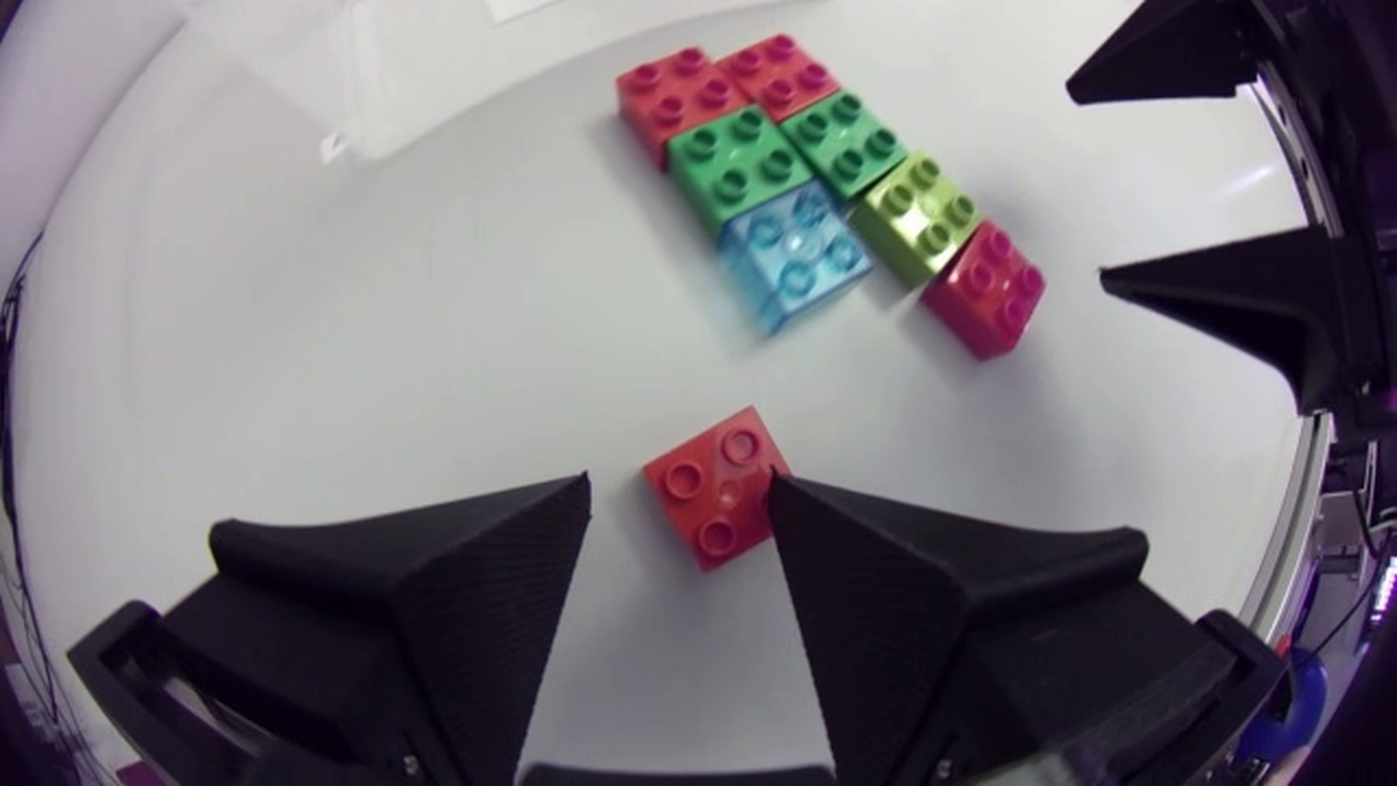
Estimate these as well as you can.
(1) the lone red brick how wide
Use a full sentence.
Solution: A gripper closing on the lone red brick needs an opening of about 1.3in.
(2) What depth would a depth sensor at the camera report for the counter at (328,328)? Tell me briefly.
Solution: The camera is separated from the counter by 5.6in.
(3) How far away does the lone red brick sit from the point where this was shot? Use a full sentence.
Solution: From the lens, the lone red brick is about 4.6in away.
